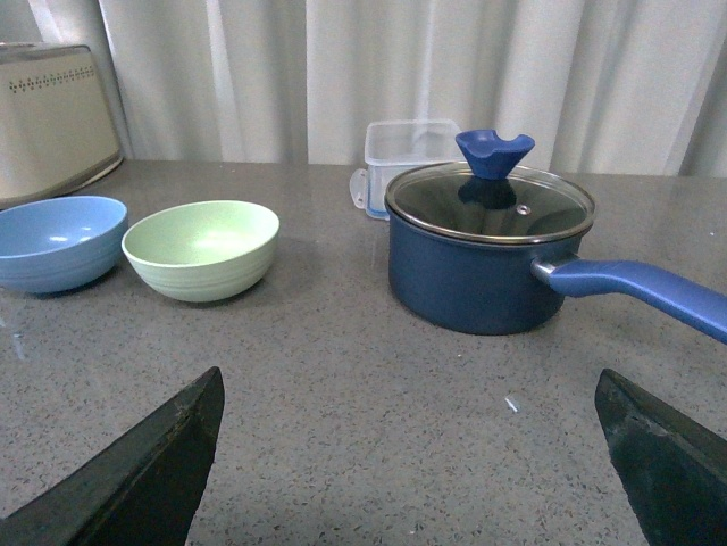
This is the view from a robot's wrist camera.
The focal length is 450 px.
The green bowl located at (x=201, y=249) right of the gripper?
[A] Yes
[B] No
B
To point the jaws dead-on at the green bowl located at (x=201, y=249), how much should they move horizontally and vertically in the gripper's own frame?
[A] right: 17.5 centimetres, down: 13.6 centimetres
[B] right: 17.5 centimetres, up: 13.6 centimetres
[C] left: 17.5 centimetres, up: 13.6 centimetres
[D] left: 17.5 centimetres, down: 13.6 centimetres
D
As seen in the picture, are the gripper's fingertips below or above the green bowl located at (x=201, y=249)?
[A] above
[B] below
B
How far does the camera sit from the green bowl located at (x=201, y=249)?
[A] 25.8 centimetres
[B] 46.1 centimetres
B
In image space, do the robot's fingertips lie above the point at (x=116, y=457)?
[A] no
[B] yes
B
